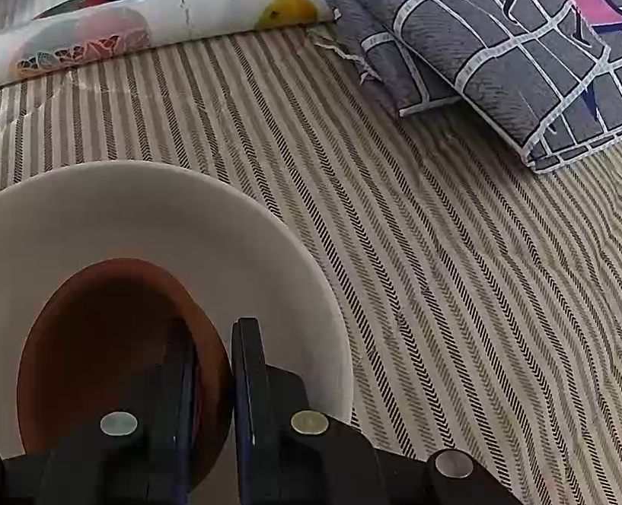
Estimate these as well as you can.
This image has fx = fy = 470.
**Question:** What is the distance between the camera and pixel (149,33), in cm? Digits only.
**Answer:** 22.5

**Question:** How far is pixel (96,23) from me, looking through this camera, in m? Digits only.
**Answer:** 0.210

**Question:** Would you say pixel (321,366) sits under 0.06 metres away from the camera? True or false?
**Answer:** False

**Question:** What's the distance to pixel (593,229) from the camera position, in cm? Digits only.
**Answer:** 22.1

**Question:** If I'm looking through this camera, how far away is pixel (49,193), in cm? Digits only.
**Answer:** 12.0

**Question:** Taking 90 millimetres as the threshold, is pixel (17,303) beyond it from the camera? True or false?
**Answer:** True

